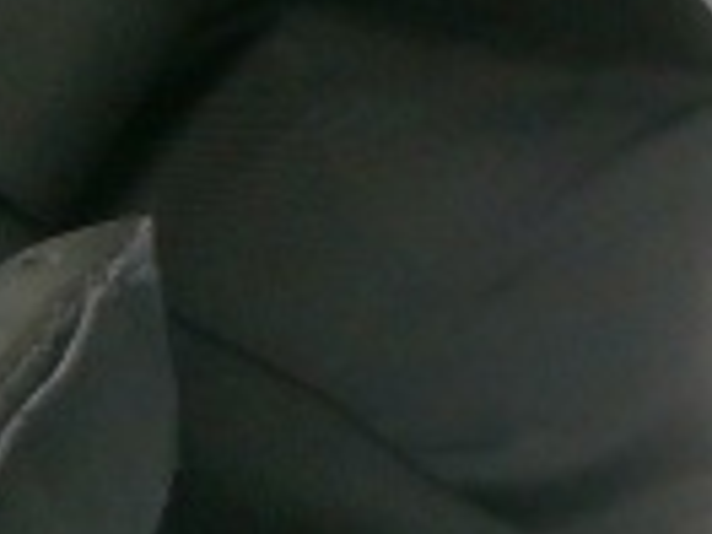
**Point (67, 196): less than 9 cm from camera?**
no

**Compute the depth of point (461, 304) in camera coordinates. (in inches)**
The camera is 5.3 in from point (461, 304).

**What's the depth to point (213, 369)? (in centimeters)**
Roughly 12.3 cm from the viewpoint.

